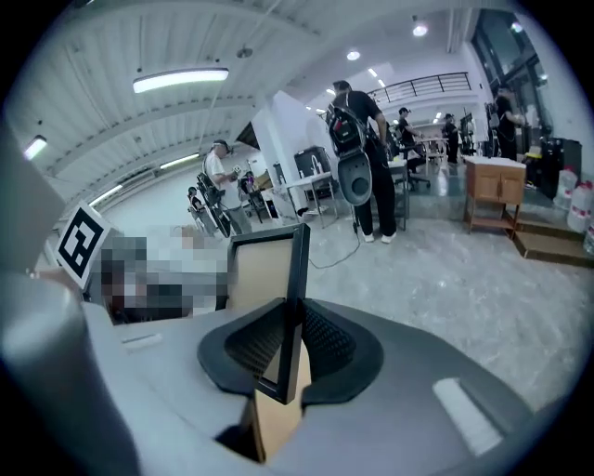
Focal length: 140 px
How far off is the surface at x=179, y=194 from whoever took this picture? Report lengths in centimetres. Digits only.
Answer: 395.6
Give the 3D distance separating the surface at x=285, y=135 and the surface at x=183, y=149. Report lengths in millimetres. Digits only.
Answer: 2953
